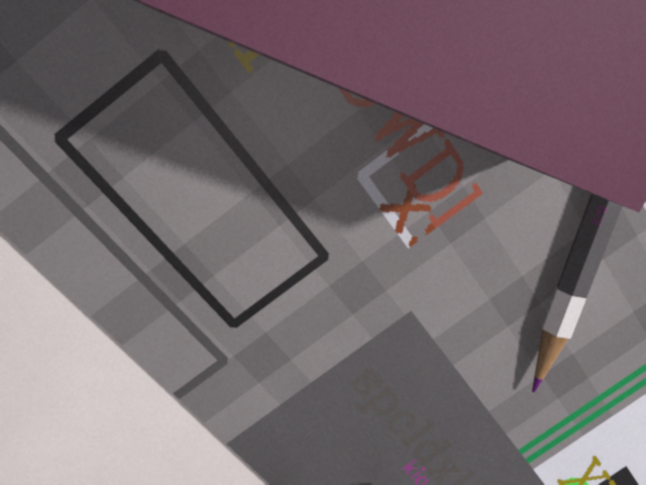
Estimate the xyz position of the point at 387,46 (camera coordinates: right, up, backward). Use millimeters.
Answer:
(10, 31, -87)

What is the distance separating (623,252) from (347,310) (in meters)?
0.088

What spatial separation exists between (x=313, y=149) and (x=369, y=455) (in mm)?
104

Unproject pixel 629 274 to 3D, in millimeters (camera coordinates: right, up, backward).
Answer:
(97, -10, -172)

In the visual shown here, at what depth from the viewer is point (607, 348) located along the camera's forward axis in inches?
7.10

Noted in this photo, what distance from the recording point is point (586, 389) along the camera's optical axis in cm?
18.5

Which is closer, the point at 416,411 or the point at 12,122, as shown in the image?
the point at 12,122

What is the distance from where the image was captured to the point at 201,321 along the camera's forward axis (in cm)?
15.8

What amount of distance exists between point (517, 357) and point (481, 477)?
0.048 meters

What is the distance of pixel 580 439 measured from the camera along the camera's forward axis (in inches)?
7.55

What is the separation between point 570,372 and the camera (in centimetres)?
18.2

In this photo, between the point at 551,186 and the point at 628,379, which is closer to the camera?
the point at 551,186

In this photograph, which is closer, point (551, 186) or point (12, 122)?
point (12, 122)

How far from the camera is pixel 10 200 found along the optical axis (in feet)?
0.458

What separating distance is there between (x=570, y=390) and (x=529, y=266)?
0.166 feet

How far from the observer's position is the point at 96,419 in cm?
16.6

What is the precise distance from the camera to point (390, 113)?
146mm
